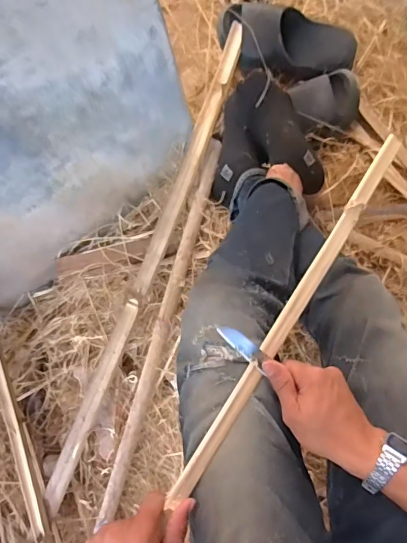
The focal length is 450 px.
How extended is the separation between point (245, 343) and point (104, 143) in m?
0.512

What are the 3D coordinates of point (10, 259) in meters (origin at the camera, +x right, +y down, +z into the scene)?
(-0.342, -0.010, 0.901)

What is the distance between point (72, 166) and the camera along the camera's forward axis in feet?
2.781

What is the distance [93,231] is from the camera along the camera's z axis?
0.956m

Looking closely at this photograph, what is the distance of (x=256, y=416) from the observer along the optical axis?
0.463 metres

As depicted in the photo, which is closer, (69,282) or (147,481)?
(147,481)

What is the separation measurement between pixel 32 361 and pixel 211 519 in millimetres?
605

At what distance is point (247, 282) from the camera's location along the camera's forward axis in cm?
56.3

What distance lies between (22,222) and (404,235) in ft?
2.299

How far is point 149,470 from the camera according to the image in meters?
0.816

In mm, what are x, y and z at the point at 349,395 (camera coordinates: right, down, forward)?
(154, 131, 447)

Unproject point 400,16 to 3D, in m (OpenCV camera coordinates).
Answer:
(0.447, -0.556, 1.069)

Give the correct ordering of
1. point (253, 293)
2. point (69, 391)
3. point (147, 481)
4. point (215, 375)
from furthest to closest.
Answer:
point (69, 391) > point (147, 481) > point (253, 293) > point (215, 375)

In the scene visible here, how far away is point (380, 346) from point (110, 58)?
574mm

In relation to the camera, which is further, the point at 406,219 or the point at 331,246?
the point at 406,219

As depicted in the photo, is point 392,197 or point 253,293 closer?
point 253,293

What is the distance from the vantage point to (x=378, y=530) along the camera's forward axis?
0.425m

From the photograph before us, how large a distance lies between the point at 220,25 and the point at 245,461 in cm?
90.2

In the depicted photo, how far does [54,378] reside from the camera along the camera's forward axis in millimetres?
904

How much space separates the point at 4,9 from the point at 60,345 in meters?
0.531

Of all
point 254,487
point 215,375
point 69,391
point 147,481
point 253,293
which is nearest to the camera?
point 254,487

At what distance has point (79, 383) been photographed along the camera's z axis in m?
0.894

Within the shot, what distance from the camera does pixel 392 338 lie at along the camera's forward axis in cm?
54.5
